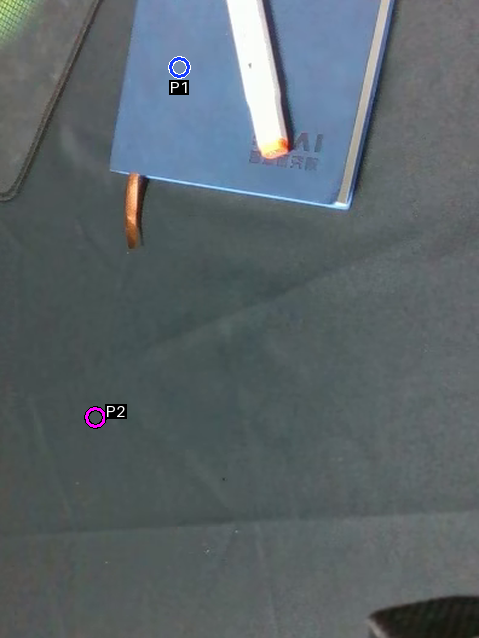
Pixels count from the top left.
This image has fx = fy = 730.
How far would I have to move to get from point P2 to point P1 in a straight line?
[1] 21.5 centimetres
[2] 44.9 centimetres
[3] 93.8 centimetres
1

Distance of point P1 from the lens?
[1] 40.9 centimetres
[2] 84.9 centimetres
1

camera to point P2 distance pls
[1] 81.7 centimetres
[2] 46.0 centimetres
2

